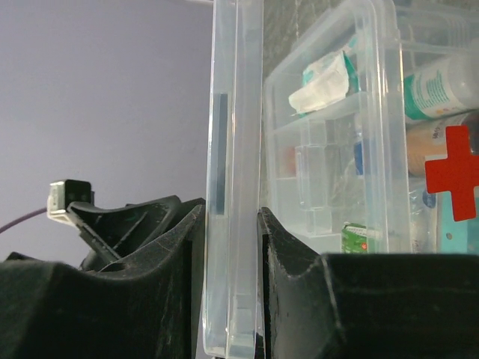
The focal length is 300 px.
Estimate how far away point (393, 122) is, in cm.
14.4
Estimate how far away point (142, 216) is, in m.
0.30
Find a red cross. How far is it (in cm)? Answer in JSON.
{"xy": [454, 175], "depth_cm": 17.0}
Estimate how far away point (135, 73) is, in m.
0.71
